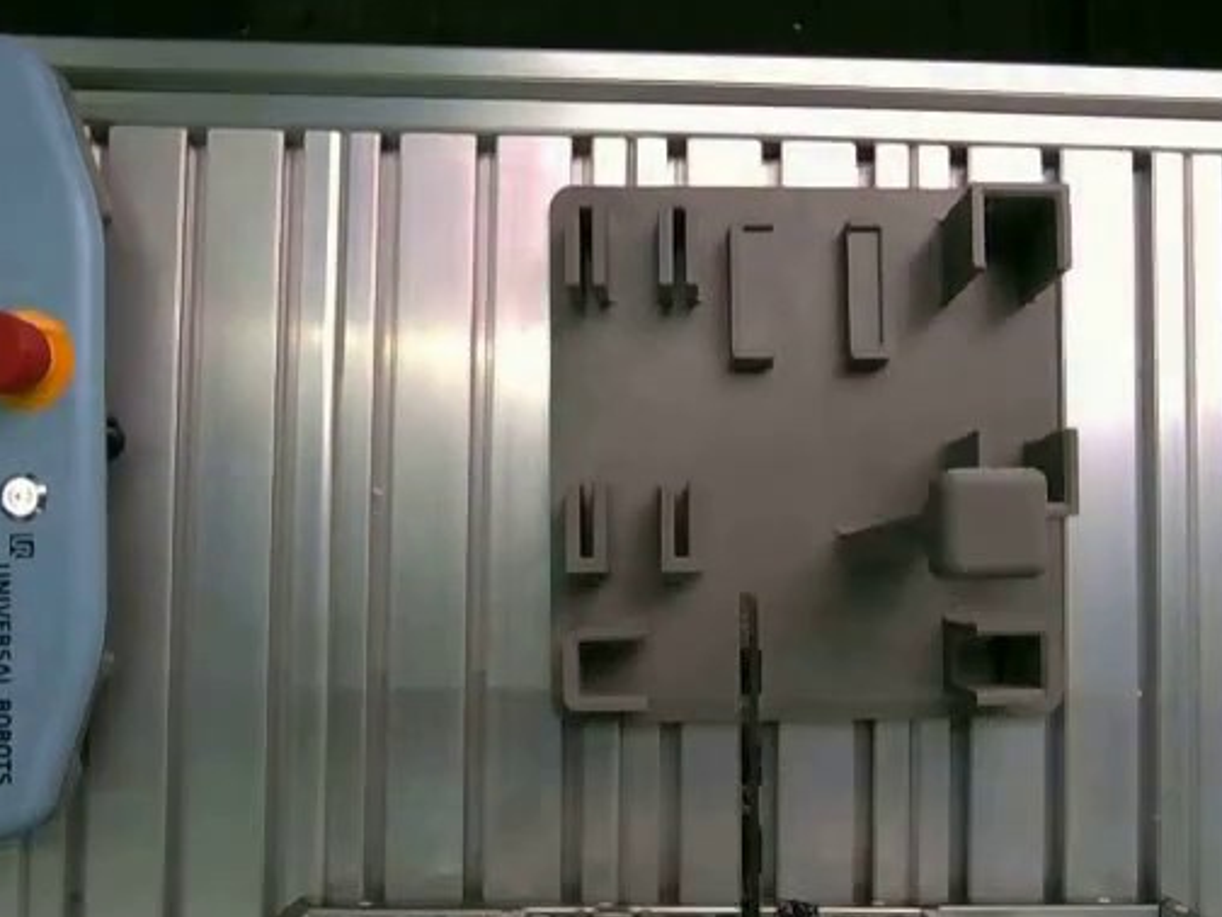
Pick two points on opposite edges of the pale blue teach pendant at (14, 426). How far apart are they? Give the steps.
Real span ≈ 29.0 cm
Edge pixels: (14, 42), (14, 835)
Span in the image = 835 - 42 = 793 px
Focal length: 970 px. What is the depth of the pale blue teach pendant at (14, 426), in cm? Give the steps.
Depth = focal length · real span / span in the image = 970 · 29.0 / 793 = 35.5 cm
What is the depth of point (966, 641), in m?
0.378
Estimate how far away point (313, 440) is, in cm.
38.9
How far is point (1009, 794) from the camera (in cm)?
39.5
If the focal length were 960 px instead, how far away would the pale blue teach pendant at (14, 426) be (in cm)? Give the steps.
Depth = focal length · real span / span in the image = 960 · 29.0 / 793 = 35.1 cm
